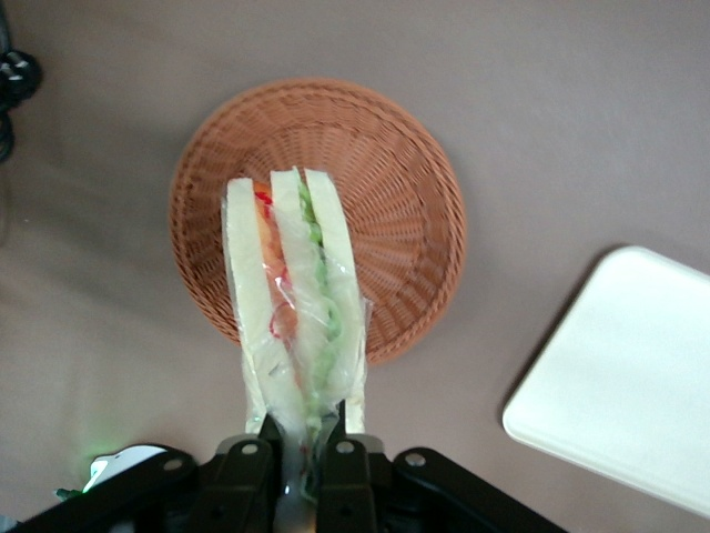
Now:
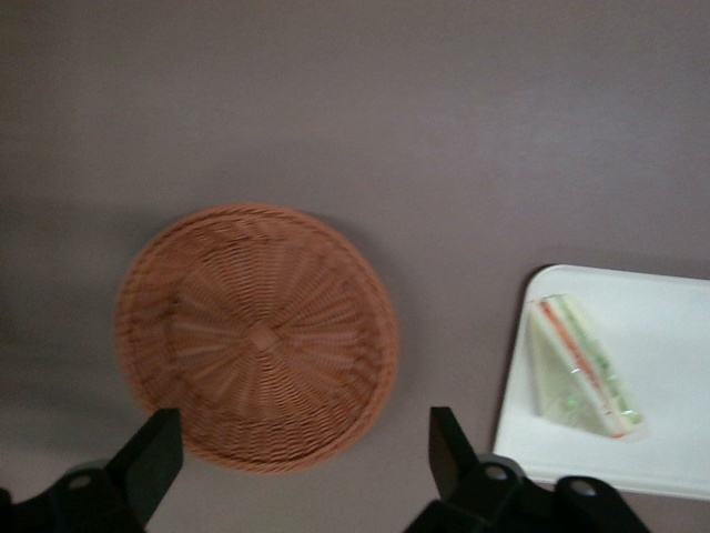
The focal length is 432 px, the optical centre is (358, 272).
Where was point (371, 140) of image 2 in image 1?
[498, 55]
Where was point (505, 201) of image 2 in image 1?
[613, 165]
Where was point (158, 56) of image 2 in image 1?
out of view
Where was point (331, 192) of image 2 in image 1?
[436, 101]
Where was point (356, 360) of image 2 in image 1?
[405, 284]
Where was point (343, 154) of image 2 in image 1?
[463, 63]
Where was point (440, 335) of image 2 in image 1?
[495, 284]
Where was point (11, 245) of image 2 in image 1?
[80, 60]
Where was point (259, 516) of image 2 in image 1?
hidden
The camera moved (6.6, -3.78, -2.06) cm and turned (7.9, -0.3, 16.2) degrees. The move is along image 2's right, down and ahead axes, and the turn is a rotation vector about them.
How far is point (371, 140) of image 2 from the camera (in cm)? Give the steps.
Same point in image 1: (498, 55)
Lens distortion: small
With the camera's turn undone = (498, 55) rotated by (-7.9, 0.3, -16.2) degrees = (438, 96)
Parallax in x = 438 - 371 = 67 px
Pixels from centre = 438 - 358 = 80 px
Depth = (focal length · move right - pixels from centre · move ahead) / parallax = (432 · 6.6 - 80 · (-2.06)) / 67 = (2851.2 - (-164.8)) / 67 = 3016 / 67 = 45.0 cm
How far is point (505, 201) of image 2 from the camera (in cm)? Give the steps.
Same point in image 1: (613, 165)
Lens distortion: small
With the camera's turn undone = (613, 165) rotated by (-7.9, 0.3, -16.2) degrees = (577, 161)
Parallax in x = 577 - 505 = 72 px
Pixels from centre = 577 - 358 = 219 px
Depth = (focal length · move right - pixels from centre · move ahead) / parallax = (432 · 6.6 - 219 · (-2.06)) / 72 = (2851.2 - (-451.14)) / 72 = 3302.34 / 72 = 45.9 cm
